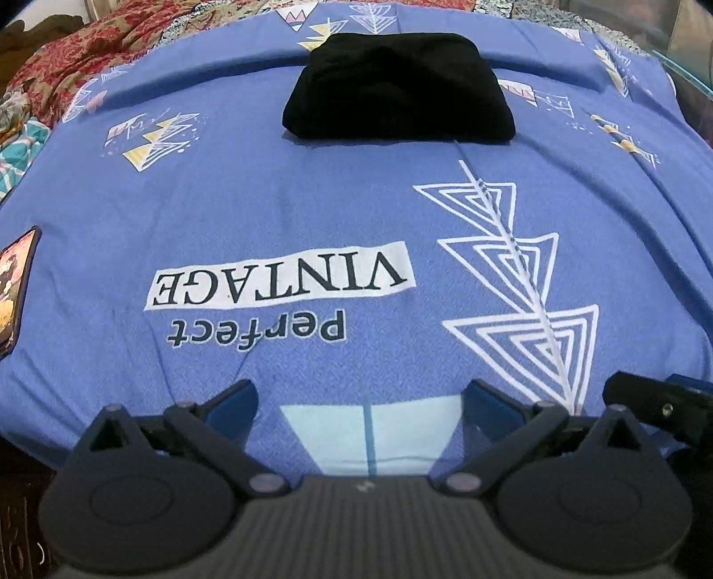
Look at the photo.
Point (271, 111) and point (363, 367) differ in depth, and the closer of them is point (363, 367).
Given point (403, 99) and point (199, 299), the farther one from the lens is point (403, 99).
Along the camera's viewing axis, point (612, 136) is 11.5 in out.
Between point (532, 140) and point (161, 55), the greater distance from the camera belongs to point (161, 55).
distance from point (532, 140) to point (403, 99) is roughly 4.9 in
